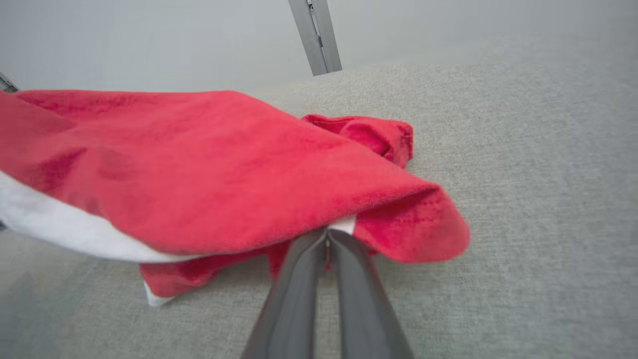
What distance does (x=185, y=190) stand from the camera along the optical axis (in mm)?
118

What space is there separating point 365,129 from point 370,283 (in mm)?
99

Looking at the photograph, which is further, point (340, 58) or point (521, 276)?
point (340, 58)

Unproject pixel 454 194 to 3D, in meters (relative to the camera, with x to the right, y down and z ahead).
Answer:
(0.075, 0.009, 0.135)

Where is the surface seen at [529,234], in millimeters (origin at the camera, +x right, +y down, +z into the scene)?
(98, 26, 112)

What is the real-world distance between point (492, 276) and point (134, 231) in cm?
15.4

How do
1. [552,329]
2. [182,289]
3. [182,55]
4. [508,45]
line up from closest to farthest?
[552,329]
[182,289]
[508,45]
[182,55]

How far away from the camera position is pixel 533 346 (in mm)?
87

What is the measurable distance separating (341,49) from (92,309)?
23.68 inches

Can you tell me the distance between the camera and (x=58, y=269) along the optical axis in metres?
0.198

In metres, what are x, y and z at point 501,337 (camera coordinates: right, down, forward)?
(0.071, 0.061, 0.092)

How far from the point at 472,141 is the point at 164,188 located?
0.596ft

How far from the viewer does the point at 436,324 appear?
101 mm

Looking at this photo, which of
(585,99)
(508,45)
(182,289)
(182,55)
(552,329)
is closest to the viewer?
(552,329)

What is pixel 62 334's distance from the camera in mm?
154

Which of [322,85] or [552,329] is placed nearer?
[552,329]

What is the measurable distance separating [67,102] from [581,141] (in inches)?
12.92

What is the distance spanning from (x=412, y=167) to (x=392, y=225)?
0.075m

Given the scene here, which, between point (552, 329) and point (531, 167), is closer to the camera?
point (552, 329)

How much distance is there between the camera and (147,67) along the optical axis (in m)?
0.660

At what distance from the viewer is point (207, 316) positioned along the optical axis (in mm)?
132

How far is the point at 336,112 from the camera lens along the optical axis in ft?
0.741

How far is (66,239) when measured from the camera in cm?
10.2
